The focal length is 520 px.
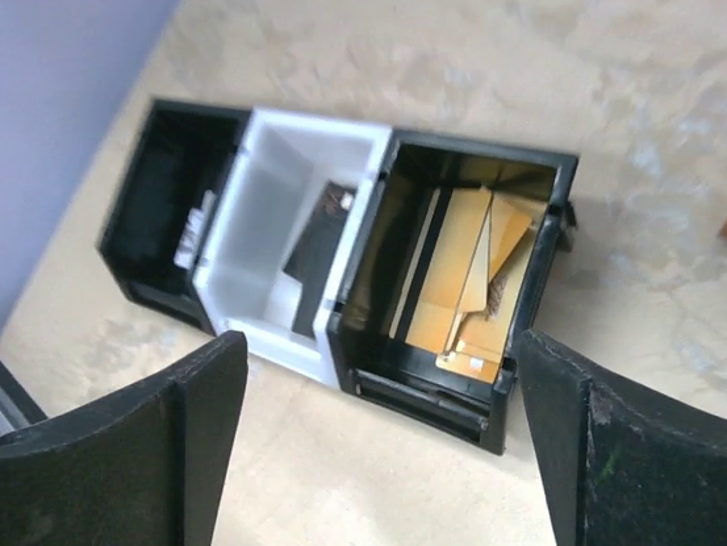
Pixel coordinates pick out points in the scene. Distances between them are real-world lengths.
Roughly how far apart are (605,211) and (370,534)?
0.283 m

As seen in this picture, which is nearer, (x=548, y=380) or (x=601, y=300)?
(x=548, y=380)

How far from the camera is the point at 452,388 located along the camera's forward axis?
35.5 cm

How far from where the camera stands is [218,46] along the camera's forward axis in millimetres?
557

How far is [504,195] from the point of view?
361 millimetres

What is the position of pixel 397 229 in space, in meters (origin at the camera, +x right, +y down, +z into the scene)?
(0.024, -0.030, 0.367)

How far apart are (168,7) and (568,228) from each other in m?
0.555

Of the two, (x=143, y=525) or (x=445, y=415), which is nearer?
(x=143, y=525)

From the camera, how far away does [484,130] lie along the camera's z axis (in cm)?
39.9

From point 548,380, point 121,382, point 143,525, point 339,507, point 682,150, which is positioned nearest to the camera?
point 143,525

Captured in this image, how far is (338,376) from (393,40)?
0.298 m

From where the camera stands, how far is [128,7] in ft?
1.963

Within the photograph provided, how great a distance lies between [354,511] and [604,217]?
10.87 inches

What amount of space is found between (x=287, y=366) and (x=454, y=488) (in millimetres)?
149

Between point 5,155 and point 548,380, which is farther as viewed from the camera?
point 5,155

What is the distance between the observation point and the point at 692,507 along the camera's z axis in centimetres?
6.3

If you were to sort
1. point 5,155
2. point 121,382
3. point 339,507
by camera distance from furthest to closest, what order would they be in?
point 5,155, point 121,382, point 339,507

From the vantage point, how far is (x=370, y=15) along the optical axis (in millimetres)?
475

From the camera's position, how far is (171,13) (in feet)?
2.018

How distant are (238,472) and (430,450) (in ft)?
0.561

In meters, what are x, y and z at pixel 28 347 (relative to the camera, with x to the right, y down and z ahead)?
(-0.378, 0.085, 0.590)

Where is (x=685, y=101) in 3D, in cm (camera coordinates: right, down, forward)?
(21.7, -11.5, 33.8)

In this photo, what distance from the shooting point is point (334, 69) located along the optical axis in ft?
1.574
